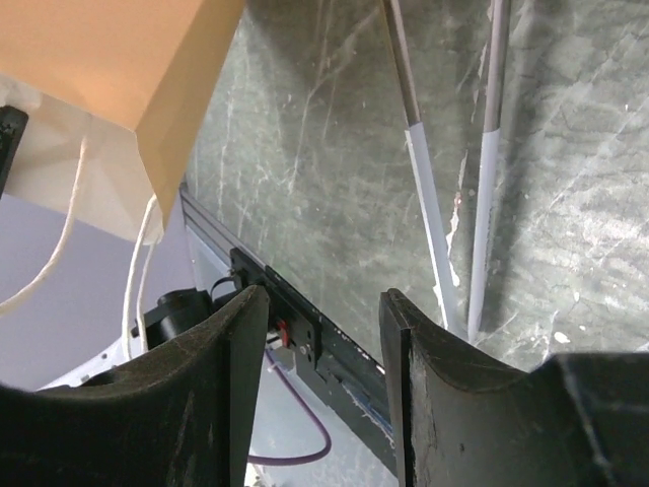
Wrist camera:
- How far into the scene is the spot at pixel x=319, y=336, counting from the camera? Spell it out.
- nineteen inches
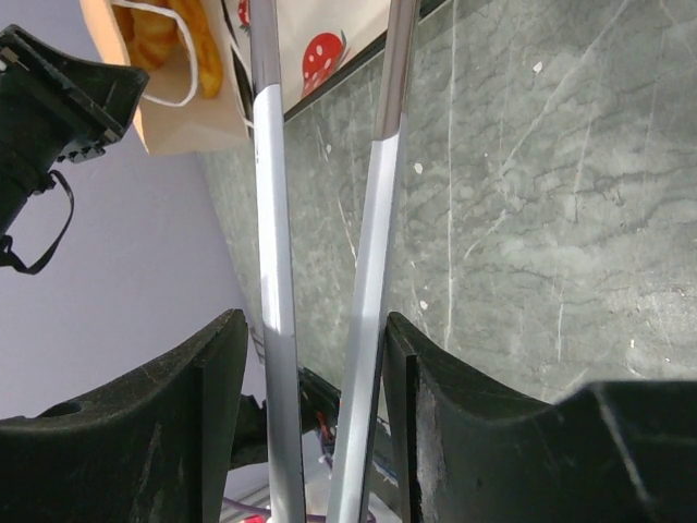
- How far into the scene is the spot at pixel x=632, y=80, counting from the camera? Spell it out.
- six inches
